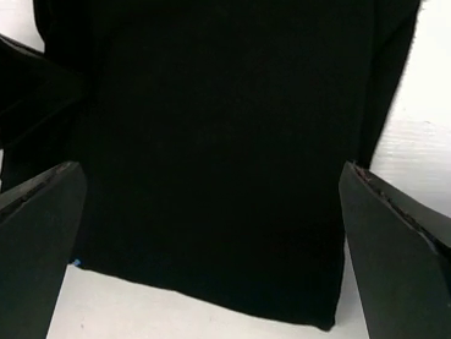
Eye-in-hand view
Ignoring sideways offset, the cloth located at (240,54) is ahead of the fingertips along the gripper's pointing direction by 14.0 centimeters.
To center on the cloth located at (240,54), the arm must translate right.
